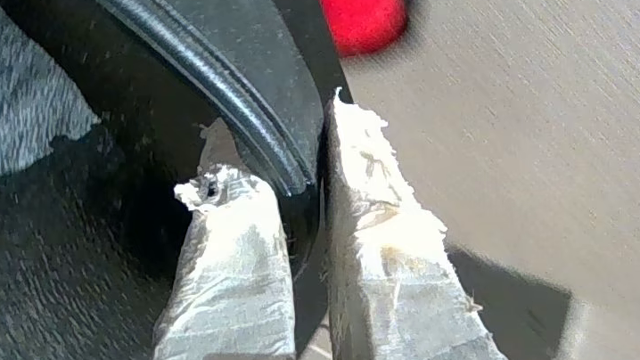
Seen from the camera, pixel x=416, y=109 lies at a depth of 12.7 inches.
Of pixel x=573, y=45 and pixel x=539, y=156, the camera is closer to pixel x=573, y=45.
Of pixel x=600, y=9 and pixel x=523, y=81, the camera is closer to pixel x=600, y=9.
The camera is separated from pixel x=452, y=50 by 11.1 inches.
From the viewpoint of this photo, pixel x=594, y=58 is 10.0 inches away.
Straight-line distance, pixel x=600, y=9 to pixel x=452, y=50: 2.5 inches.
